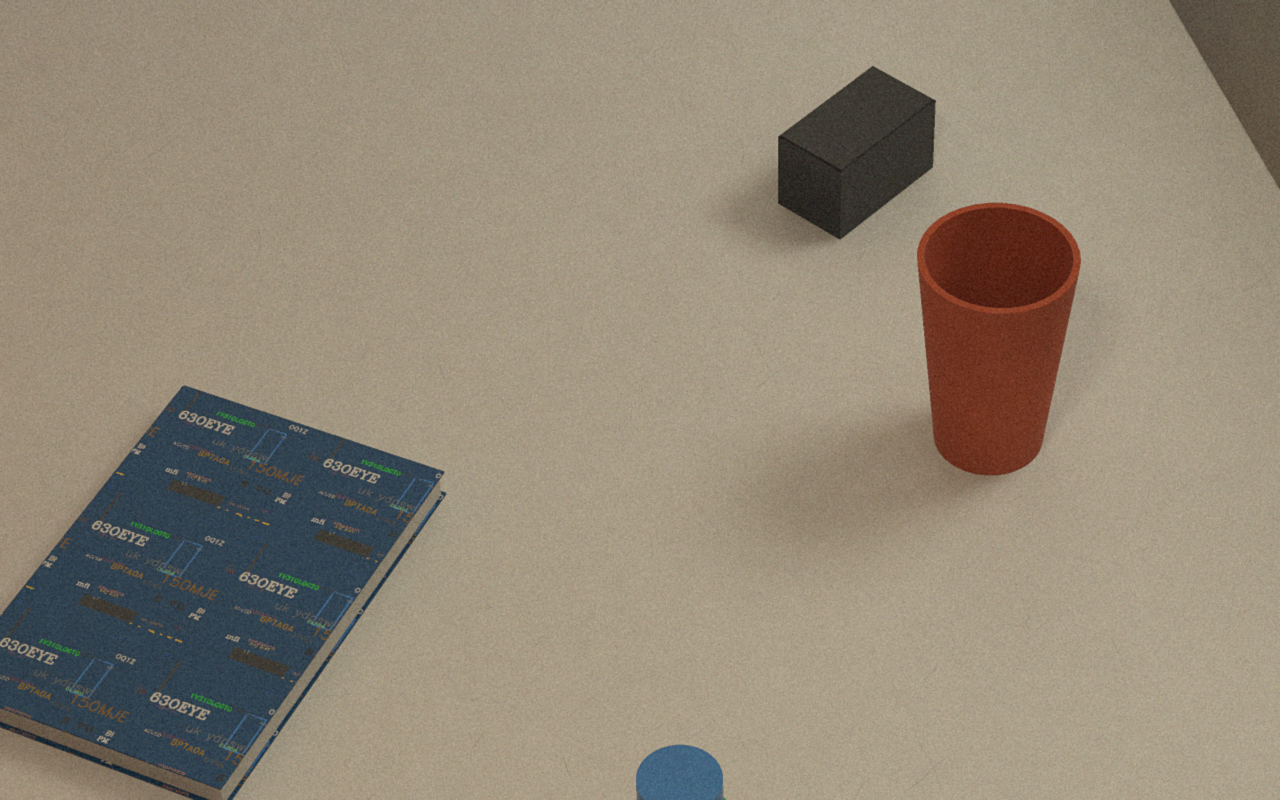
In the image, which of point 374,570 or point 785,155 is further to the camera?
point 785,155

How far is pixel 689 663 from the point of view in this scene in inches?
55.64

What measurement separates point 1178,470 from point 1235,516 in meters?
0.033

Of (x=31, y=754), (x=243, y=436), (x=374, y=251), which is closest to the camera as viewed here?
(x=31, y=754)

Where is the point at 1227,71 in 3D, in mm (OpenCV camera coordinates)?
(319, -179, 1949)

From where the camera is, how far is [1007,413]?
145.1 centimetres

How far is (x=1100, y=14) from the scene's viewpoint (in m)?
1.692

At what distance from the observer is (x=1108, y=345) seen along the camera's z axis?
1534 mm

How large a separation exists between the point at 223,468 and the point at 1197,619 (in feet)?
1.314

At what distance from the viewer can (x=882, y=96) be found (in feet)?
5.219

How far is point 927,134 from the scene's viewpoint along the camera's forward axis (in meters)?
1.598

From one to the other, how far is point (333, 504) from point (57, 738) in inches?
5.98

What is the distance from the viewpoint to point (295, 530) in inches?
57.13

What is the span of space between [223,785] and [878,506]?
0.975 ft

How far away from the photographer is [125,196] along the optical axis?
1.619 meters

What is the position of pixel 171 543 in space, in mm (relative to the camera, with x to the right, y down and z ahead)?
(-189, 58, 1448)

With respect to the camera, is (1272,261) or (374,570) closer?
(374,570)

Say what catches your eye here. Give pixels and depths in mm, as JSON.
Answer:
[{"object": "box", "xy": [856, 152], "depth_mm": 1564}]
